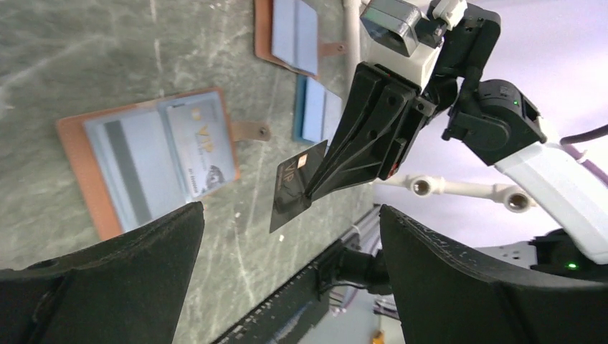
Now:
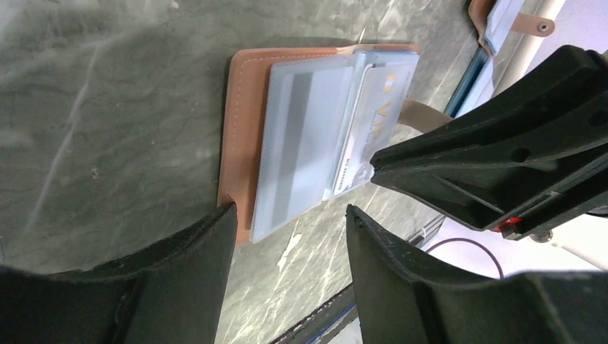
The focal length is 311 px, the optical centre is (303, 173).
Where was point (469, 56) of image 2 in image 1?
[291, 82]
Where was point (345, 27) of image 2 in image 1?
[143, 91]
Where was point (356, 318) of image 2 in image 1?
[320, 321]
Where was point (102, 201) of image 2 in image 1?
out of view
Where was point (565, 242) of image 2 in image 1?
[442, 187]
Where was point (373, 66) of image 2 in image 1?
[174, 107]
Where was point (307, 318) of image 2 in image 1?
[246, 319]
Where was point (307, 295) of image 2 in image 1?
[231, 294]
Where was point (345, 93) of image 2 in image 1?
[159, 127]
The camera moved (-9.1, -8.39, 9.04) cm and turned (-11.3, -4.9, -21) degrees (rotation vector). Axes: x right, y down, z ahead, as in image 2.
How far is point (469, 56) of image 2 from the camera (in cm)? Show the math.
In image 1: (291, 82)
Lens distortion: small
Corrected for the turn = (291, 82) rotated by (11.3, 4.9, 21) degrees = (365, 18)
Shift in x = 365 - 469 = -104 px
Pixels from centre = 365 - 303 = 62 px
Depth = (focal length * move right - pixels from centre * move ahead) / shift = (311 * (-9.1) - 62 * 9.04) / (-104) = (-2830.1 - 560.48) / (-104) = -3390.58 / (-104) = 32.6 cm
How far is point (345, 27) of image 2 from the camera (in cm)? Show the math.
In image 1: (143, 91)
Lens distortion: small
Corrected for the turn = (143, 91) rotated by (11.3, 4.9, 21) degrees = (215, -25)
Shift in x = 215 - 345 = -130 px
Pixels from centre = 215 - 303 = -88 px
Depth = (focal length * move right - pixels from centre * move ahead) / shift = (311 * (-9.1) - (-88) * 9.04) / (-130) = (-2830.1 - (-795.52)) / (-130) = -2034.58 / (-130) = 15.7 cm
